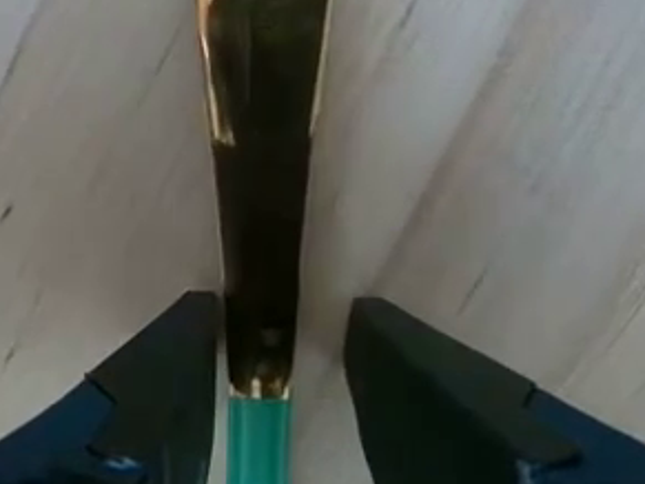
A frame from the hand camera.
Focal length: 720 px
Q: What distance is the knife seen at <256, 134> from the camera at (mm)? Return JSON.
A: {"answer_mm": 82}
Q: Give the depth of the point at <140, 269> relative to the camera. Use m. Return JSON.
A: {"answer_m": 0.089}
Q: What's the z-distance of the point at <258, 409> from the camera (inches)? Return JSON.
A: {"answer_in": 3.7}
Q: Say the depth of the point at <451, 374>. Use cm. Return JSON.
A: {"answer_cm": 8.0}
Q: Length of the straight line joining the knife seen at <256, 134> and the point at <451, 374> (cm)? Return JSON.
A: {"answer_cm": 3.4}
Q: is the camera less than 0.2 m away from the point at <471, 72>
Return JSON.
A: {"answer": true}
